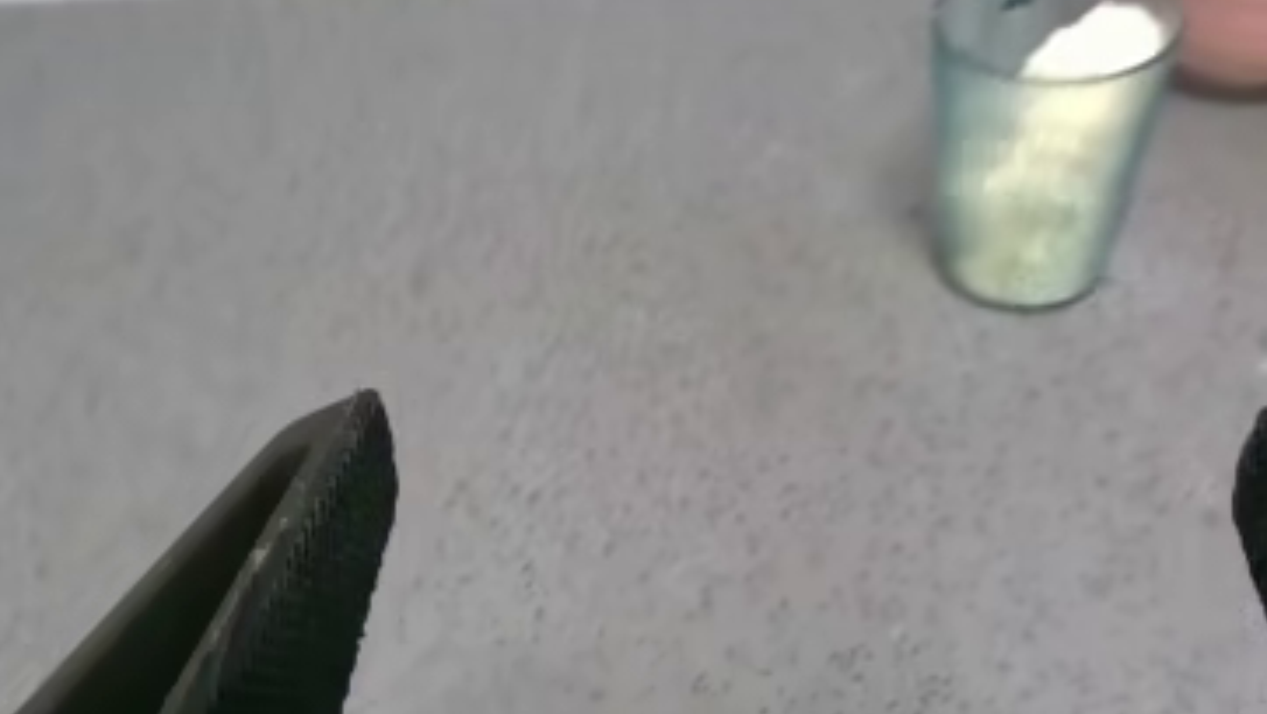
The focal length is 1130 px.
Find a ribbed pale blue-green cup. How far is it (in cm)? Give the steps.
Pixel: (1041, 138)
Edges: (936, 134), (1146, 134)
Size in pixels = 1146 - 936 = 210 px
Actual size ~ 7.4 cm
Depth = focal length * actual size / size in pixels = 1130 * 7.4 / 210 = 39.8 cm
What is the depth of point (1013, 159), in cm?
40.1
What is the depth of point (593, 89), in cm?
58.5
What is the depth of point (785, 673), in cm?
36.2
